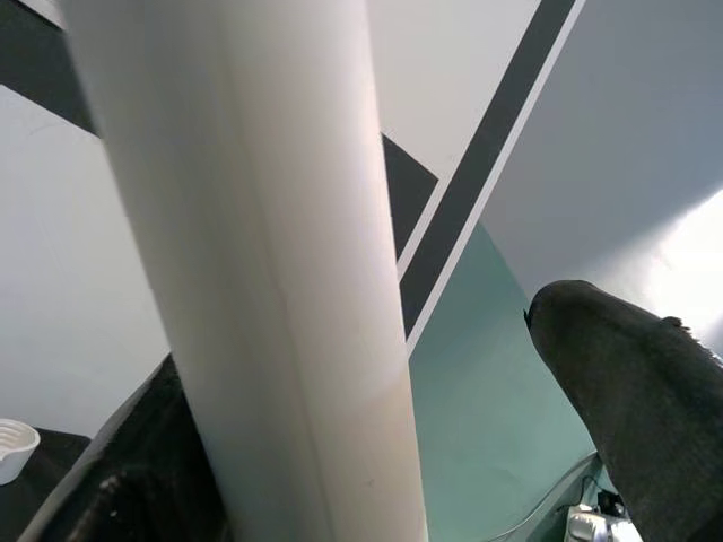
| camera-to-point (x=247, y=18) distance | 5 centimeters. |
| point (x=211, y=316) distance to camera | 6 centimeters. |
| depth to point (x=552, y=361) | 10 centimeters. |
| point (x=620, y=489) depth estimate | 7 centimeters. |
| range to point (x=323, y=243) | 6 centimeters. |
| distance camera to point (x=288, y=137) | 6 centimeters. |
